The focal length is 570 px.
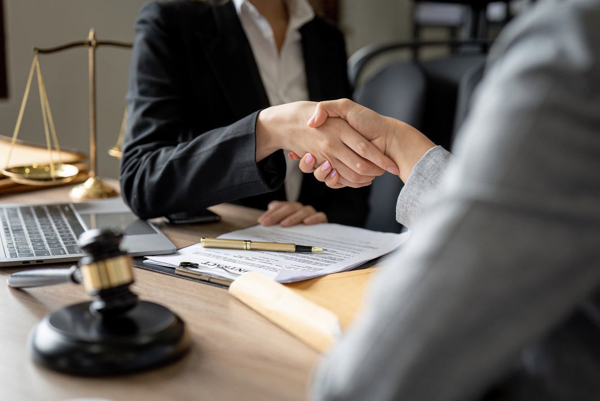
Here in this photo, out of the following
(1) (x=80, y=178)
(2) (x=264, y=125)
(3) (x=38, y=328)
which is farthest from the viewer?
(1) (x=80, y=178)

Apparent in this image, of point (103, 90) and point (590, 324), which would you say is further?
point (103, 90)

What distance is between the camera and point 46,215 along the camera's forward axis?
1.06 m

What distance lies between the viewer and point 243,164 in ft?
3.21

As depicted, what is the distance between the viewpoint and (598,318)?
1.32ft

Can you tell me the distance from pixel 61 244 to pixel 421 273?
0.69 meters

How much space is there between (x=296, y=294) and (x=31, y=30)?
1.98 meters

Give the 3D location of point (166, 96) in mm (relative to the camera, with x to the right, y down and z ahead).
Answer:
(-289, -225, 1231)

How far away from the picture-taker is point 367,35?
517 cm

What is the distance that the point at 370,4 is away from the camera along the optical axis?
511cm

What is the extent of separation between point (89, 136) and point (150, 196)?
1630 millimetres

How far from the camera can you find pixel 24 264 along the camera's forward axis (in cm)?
82

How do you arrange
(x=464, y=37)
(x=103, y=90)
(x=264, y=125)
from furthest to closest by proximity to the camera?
1. (x=103, y=90)
2. (x=464, y=37)
3. (x=264, y=125)

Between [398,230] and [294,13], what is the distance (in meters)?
0.64

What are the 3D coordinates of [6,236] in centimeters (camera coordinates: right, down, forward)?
(-47, 6, 92)

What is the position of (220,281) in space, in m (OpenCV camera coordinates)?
(-0.11, 0.11, 0.75)

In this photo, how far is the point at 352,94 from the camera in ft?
5.35

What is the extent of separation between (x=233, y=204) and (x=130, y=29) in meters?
1.70

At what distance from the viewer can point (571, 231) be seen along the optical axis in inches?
13.7

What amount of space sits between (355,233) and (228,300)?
376 mm

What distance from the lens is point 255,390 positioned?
0.50 metres

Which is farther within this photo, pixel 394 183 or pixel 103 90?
pixel 103 90
